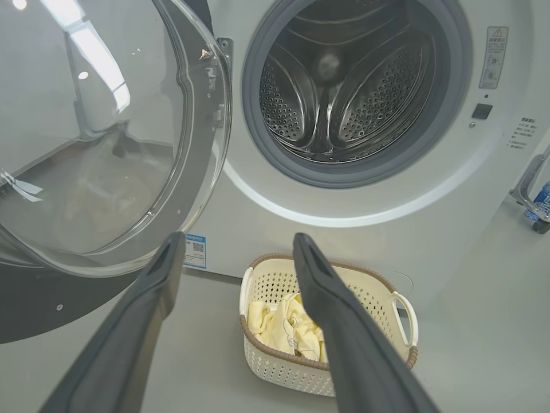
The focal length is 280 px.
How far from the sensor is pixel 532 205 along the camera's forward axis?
1.132 m

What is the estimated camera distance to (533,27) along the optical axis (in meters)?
0.362

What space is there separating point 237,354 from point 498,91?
60.5 centimetres

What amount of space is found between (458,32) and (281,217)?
382 mm

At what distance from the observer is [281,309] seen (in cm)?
53.5

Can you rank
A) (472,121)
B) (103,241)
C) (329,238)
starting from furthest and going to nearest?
(329,238)
(472,121)
(103,241)

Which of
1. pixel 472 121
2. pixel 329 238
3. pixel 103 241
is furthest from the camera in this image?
pixel 329 238

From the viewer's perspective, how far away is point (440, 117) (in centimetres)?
44.7

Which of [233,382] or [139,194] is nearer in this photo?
[139,194]

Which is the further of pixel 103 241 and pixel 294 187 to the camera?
pixel 294 187

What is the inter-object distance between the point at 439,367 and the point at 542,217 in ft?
2.714

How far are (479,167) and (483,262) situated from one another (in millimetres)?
561

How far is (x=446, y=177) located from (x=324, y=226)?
217mm

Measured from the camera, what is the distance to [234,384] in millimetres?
503

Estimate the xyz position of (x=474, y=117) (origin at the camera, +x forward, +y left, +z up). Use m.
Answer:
(0.444, -0.294, 0.132)

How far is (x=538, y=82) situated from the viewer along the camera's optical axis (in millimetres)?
395

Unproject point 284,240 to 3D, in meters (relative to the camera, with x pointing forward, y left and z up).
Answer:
(0.592, -0.019, -0.071)

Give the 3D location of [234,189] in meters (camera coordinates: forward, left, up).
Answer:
(0.535, 0.076, 0.032)

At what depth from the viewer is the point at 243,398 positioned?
1.603 feet

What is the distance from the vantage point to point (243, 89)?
0.442 meters

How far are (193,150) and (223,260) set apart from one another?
35.2 cm

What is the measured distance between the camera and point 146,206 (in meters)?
0.340
